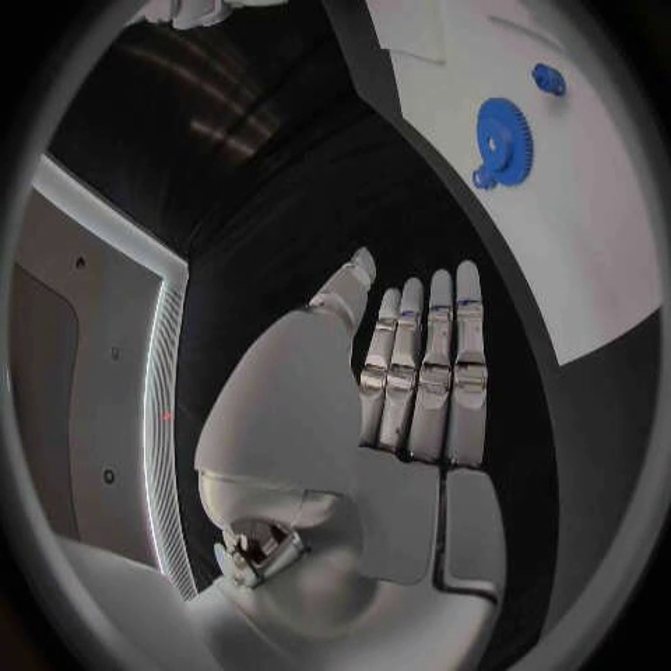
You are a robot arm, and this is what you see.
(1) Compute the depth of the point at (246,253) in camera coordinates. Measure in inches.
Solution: 45.0 in
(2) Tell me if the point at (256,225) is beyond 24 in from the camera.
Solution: Yes
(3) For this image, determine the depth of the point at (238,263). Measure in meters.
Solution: 1.161 m
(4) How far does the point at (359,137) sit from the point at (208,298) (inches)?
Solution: 54.5 in
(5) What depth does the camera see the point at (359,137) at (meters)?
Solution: 0.960 m
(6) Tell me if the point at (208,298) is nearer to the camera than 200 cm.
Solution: Yes
